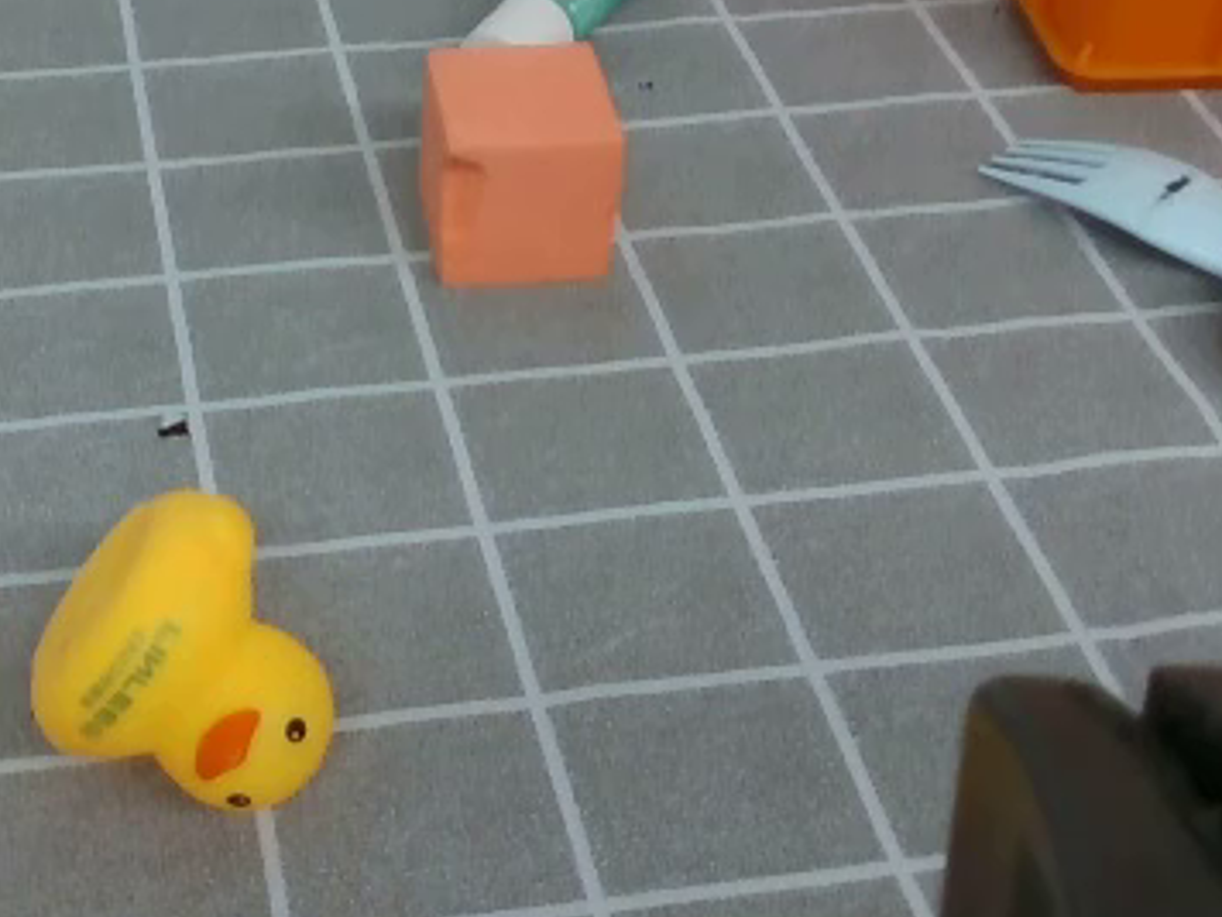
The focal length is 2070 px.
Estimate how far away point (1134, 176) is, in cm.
45.7
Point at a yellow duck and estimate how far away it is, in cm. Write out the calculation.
Pixel: (156, 668)
Opposite edges: (66, 596), (331, 693)
Apparent span = √((331 − 66)² + (693 − 596)²) = 282 px
Physical span ≈ 4.6 cm
Distance from the camera = focal length × physical span ÷ apparent span = 2070 × 4.6 ÷ 282 = 33.8 cm
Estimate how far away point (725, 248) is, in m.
0.452
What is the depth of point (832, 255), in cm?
45.0
